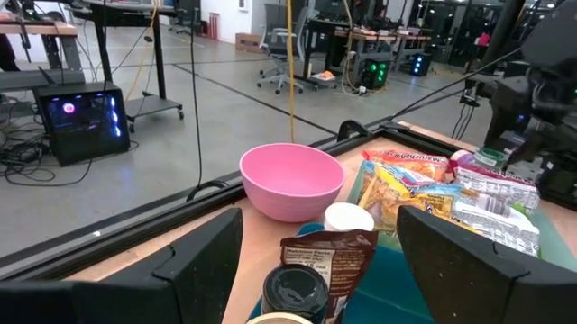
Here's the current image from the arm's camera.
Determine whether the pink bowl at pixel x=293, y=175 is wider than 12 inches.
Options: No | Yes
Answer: No
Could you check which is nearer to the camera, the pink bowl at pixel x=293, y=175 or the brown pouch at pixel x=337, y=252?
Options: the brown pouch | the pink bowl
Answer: the brown pouch
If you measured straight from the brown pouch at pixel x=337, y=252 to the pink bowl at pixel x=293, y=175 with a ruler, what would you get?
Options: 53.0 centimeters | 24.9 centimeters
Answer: 24.9 centimeters
